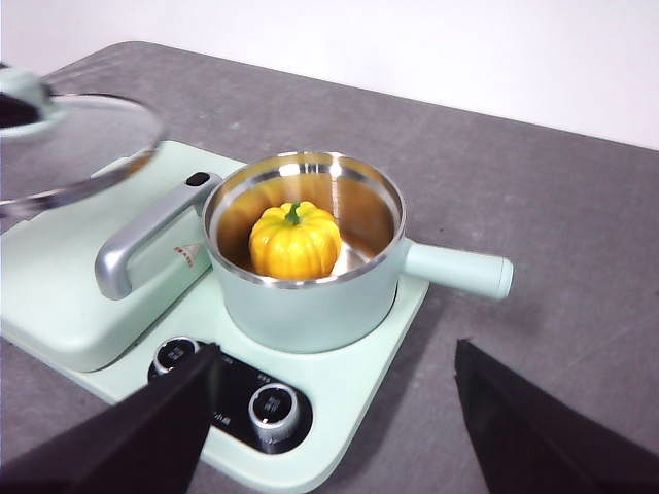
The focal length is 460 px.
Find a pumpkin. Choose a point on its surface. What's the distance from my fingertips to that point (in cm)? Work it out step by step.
Where the fingertips would meet: at (341, 356), depth: about 12.3 cm
Pumpkin: at (293, 241), depth: about 38.4 cm
Forward = object depth - fingertip depth = 38.4 - 12.3 = 26.1 cm
Right of the fingertips: about -3.7 cm
Down from the fingertips: about -3.3 cm
Straight-line distance = sqrt(forward^2 + right^2 + down^2) = sqrt(26.1^2 + (-3.7)^2 + (-3.3)^2) = 26.6 cm
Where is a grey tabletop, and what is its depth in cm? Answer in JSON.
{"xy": [577, 206], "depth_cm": 56.9}
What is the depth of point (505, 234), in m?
0.535
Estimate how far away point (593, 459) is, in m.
0.070
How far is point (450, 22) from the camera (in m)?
0.685
